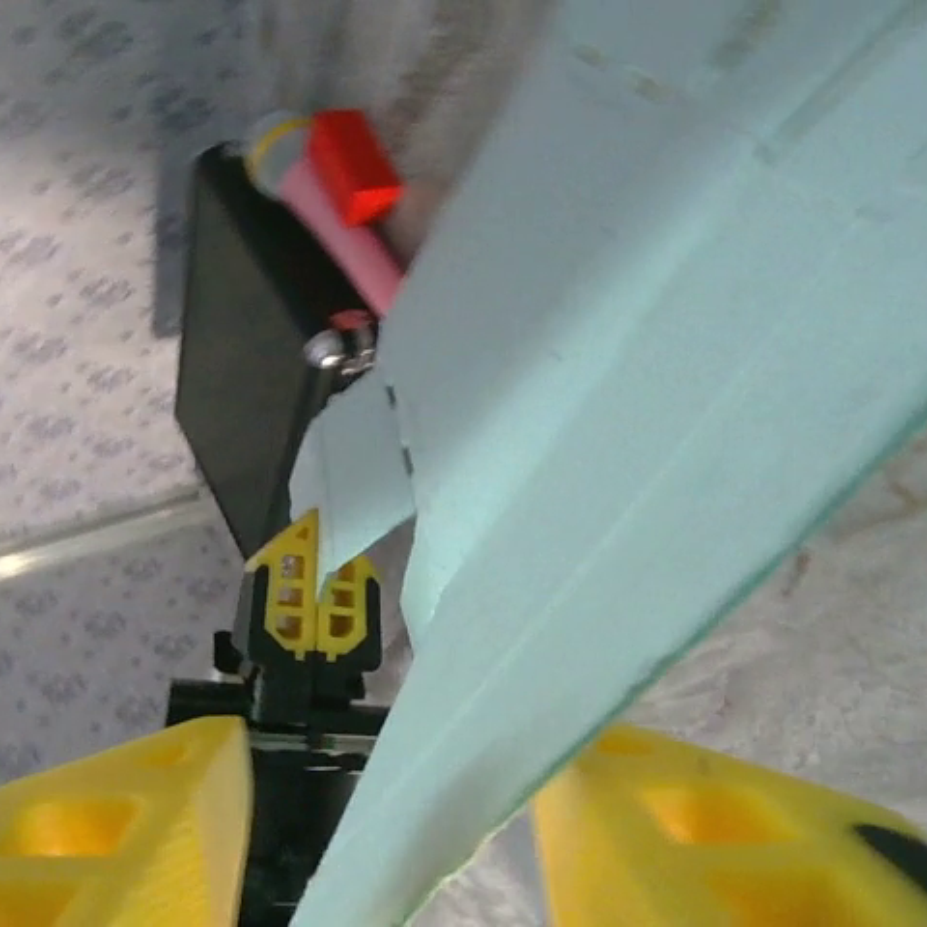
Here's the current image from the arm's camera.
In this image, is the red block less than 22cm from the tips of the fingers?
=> nope
